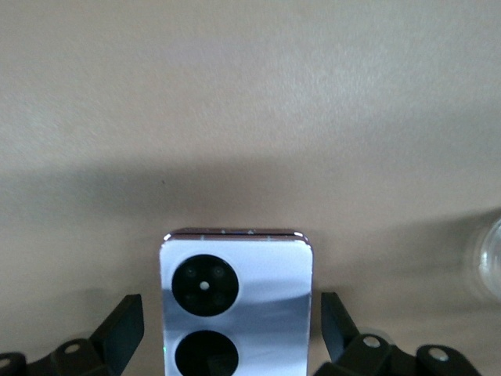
Find the depth of the phone at column 236, row 262. Reply in plain English. -> Depth: 14.5 centimetres.
What lateral offset separates the phone at column 236, row 262 from the gripper's fingertips? Reply in plain English. -> Should be 0.3 centimetres to the right.
